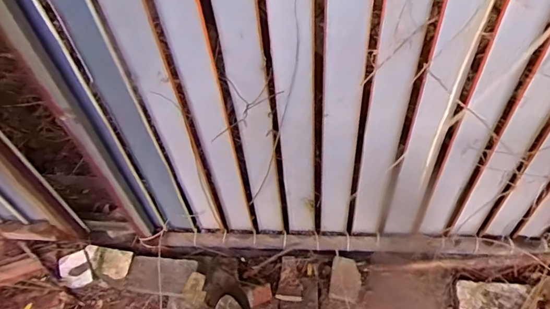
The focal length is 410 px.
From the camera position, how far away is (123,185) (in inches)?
47.10

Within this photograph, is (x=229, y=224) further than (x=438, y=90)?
Yes

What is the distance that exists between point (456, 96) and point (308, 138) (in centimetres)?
34.5

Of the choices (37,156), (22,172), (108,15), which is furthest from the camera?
(37,156)

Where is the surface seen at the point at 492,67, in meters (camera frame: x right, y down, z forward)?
(0.423, -0.169, 0.799)

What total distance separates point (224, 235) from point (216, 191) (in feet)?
0.723

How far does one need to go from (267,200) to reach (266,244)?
0.732 ft

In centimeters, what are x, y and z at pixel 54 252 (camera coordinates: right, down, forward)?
(-79.1, 35.1, 147.6)

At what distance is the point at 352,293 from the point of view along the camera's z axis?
4.125ft

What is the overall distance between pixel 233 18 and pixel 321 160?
1.461ft

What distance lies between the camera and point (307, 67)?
32.95 inches

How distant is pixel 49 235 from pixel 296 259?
2.856 ft

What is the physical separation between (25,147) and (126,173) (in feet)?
2.614

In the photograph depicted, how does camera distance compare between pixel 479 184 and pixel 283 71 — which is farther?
pixel 479 184

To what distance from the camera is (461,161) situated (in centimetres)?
100.4

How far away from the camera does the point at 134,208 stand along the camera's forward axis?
50.58 inches

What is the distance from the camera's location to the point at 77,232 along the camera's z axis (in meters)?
1.446

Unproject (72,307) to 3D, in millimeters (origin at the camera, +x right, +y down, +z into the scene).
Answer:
(-682, 517, 1387)

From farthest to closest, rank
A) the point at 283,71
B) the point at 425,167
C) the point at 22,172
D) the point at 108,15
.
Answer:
the point at 22,172, the point at 425,167, the point at 283,71, the point at 108,15

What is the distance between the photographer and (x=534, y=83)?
81.4cm

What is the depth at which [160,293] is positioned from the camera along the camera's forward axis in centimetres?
135.4

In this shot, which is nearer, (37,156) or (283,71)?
(283,71)

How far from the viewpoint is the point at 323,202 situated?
4.046ft
